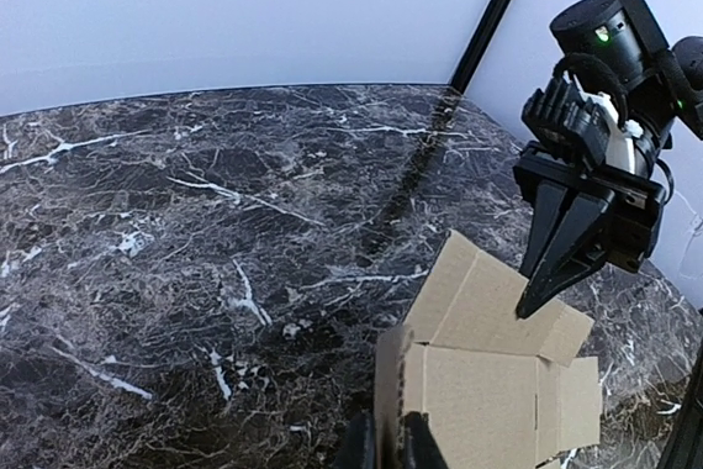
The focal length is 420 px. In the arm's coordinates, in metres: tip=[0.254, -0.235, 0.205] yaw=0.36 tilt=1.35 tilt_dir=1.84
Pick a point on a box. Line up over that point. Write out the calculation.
Box: pixel (522, 369)
Going straight down, the gripper lands: below the picture
Error right in the picture ~ 0.138 m
Error up in the picture ~ 0.099 m
Picture right, in the arm's axes = (cos(yaw), sin(yaw)) = (cos(0.36), sin(0.36)) = (0.936, 0.352)
Picture up, in the arm's axes = (-sin(yaw), cos(yaw)) = (-0.352, 0.936)
Move = error right * picture right + error up * picture up = 0.138 * (0.936, 0.352) + 0.099 * (-0.352, 0.936) = (0.094, 0.141) m
Goal = tip + move = (0.254, -0.235) + (0.094, 0.141) = (0.348, -0.094) m
Length of the move = sqrt(0.094**2 + 0.141**2) = 0.169 m
Lined up before moving (within 0.02 m)? 0.169 >= 0.02, so no
